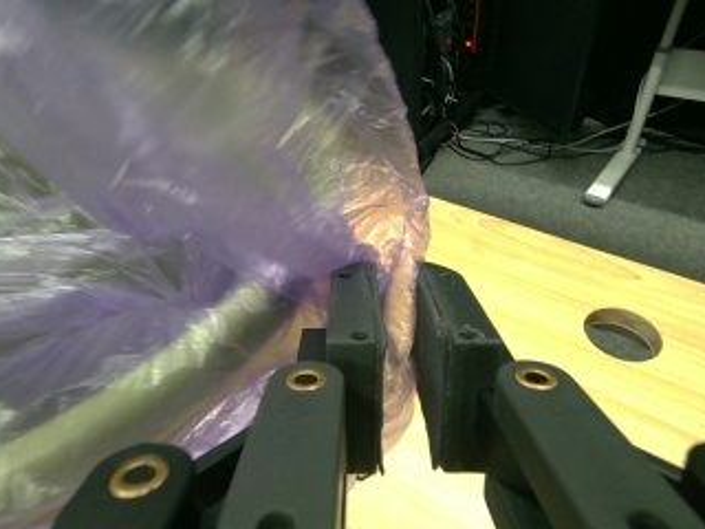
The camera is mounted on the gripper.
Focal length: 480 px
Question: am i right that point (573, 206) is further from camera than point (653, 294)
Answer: Yes

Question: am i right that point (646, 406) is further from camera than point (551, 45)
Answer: No

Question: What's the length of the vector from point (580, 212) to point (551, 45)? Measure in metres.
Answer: 0.55 m

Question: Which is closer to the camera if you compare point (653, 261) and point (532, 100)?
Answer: Point (653, 261)

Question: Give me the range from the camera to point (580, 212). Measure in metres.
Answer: 1.52 m

